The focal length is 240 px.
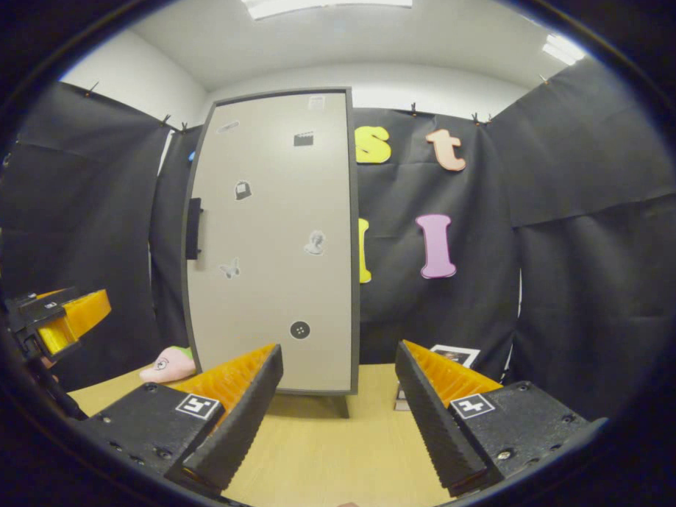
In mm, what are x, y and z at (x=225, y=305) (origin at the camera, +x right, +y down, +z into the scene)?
(-239, 126, 447)

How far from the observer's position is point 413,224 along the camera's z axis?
104.0 centimetres

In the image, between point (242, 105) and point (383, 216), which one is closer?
point (242, 105)

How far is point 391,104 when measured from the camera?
1.169 meters

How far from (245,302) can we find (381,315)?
28.54 inches

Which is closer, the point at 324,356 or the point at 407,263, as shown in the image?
the point at 324,356

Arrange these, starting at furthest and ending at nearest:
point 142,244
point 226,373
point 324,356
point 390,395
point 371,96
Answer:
point 371,96 → point 142,244 → point 390,395 → point 324,356 → point 226,373

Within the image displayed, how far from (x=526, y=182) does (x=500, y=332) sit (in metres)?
0.704

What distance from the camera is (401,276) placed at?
1025 millimetres

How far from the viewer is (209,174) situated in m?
0.467

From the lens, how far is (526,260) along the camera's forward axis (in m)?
0.678

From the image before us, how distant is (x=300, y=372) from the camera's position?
42.9 cm

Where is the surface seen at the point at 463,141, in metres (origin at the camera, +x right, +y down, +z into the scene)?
(0.687, -0.693, 1.010)

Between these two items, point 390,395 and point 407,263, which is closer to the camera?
point 390,395

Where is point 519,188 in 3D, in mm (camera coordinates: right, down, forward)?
(727, -295, 696)

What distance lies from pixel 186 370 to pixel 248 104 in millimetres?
946

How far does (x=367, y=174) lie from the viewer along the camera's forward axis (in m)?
1.054

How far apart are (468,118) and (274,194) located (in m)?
1.350

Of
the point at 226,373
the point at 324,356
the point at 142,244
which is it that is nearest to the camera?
the point at 226,373

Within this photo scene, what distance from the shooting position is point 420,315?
1012 millimetres

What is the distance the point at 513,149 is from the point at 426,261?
28.44 inches

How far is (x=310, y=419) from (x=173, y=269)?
1041mm

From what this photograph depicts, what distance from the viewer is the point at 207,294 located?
0.450 meters
